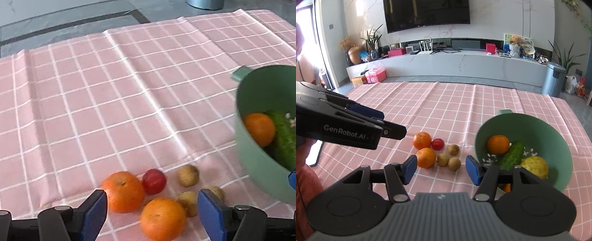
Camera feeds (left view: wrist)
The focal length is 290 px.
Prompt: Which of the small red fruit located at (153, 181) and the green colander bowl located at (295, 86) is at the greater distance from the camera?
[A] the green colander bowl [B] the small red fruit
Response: A

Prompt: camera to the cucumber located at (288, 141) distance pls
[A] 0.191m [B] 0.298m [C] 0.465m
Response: B

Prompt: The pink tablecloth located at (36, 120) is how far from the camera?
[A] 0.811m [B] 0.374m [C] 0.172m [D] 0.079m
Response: B

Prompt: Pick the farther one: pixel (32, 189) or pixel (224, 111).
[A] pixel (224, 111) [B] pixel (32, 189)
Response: A

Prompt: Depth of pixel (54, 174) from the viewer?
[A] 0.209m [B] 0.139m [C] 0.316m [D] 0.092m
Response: C

